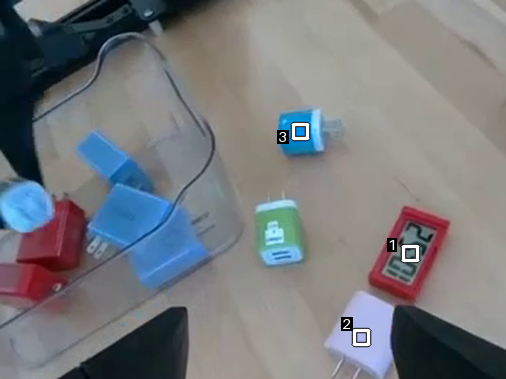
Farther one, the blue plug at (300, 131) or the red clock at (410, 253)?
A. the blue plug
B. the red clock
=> A.
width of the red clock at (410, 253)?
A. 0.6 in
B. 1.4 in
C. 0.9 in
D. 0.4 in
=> B.
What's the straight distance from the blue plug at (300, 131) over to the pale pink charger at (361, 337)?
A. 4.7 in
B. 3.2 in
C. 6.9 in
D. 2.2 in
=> C.
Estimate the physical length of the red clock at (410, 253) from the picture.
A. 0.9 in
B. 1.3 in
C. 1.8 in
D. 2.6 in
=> D.
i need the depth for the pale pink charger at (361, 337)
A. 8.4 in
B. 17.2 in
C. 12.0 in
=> C.
